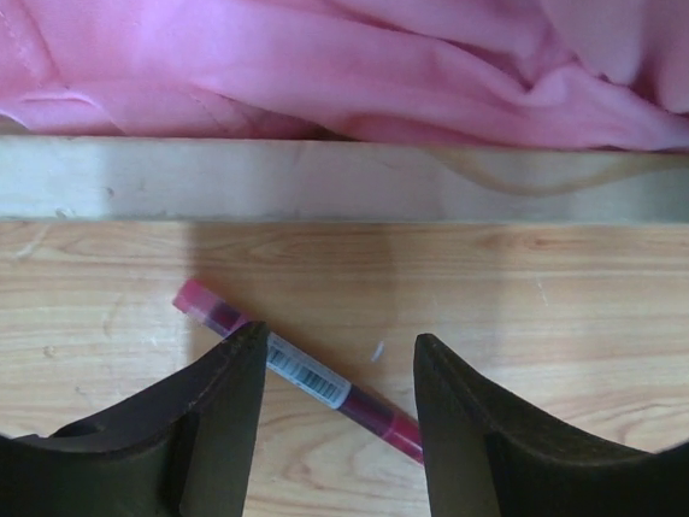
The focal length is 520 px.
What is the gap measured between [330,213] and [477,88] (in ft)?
0.157

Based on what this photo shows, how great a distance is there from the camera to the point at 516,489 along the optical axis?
5.9 centimetres

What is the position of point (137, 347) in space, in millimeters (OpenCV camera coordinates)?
(-62, 27, 156)

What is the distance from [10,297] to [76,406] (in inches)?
1.49

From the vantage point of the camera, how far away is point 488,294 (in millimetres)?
169

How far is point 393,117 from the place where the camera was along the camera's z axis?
0.394 ft

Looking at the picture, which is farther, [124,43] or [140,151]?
[124,43]

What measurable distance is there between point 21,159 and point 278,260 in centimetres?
7.6

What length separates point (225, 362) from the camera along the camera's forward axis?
109mm

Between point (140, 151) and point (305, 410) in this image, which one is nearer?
point (140, 151)

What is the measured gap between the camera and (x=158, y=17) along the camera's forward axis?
0.426ft

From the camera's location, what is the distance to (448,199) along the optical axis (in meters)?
0.111

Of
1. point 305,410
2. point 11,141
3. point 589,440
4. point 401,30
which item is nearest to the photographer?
point 589,440

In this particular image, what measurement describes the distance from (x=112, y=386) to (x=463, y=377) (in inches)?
4.29

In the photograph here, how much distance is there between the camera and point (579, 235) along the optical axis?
171mm

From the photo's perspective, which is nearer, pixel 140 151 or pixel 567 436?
pixel 567 436

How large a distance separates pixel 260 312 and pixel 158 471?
97mm

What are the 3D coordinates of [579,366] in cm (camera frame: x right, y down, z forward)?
(8.0, 3.7, 17.5)

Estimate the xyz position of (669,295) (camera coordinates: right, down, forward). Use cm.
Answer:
(11.1, 1.3, 17.7)

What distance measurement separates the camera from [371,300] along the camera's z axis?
16.4 centimetres

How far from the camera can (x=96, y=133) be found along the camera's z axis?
0.356 ft

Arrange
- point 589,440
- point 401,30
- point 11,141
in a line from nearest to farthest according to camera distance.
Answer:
point 589,440
point 11,141
point 401,30

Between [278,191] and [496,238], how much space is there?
8.8cm
